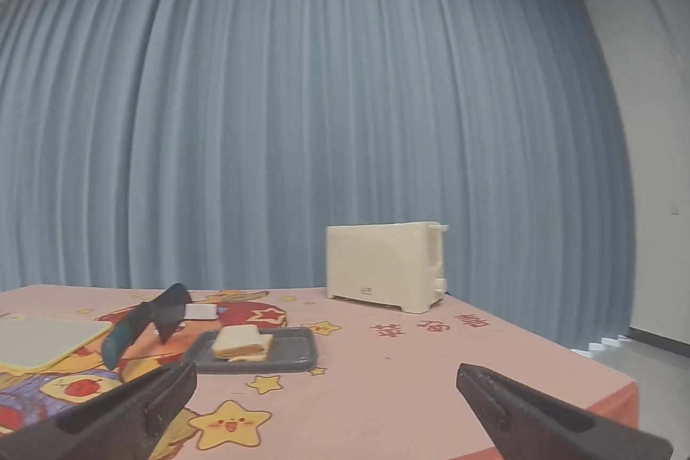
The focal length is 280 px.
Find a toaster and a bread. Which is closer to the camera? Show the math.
Toaster: at (381, 262), depth ≈ 50.3 cm
Bread: at (239, 341), depth ≈ 29.3 cm
Compare the depths: 29.3 < 50.3
Closer: bread
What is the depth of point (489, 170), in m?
1.231
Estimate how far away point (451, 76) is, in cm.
121.8
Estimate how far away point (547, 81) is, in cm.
123.1
